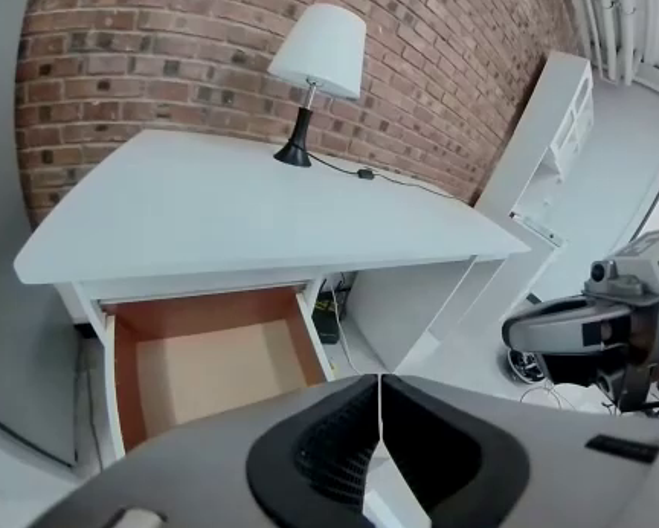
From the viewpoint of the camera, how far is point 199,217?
0.26 m

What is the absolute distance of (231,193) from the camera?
1.106 ft

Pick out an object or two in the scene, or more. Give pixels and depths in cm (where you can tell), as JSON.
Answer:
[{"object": "open drawer", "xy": [212, 363], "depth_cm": 37.9}, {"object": "white lamp", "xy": [319, 51]}]

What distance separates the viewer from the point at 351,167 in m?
0.77

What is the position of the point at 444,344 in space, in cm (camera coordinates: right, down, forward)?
(67.8, 49.1, 122.8)

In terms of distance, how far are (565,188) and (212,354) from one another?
116.10 inches

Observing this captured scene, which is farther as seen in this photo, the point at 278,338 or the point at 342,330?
the point at 342,330

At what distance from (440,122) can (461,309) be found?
3.084 feet

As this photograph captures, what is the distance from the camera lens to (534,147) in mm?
1003

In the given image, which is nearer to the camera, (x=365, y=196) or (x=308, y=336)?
(x=308, y=336)

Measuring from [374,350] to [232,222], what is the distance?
1015 mm

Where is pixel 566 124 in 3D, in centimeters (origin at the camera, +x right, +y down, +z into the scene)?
(149.7, -95.3, 87.4)

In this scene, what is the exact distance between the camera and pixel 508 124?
3.703 feet

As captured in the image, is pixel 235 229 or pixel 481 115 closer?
pixel 235 229

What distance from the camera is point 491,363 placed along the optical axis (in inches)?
45.85

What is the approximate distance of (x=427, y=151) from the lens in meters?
1.02

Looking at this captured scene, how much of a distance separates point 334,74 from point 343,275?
33.85 inches

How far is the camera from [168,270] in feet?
0.63
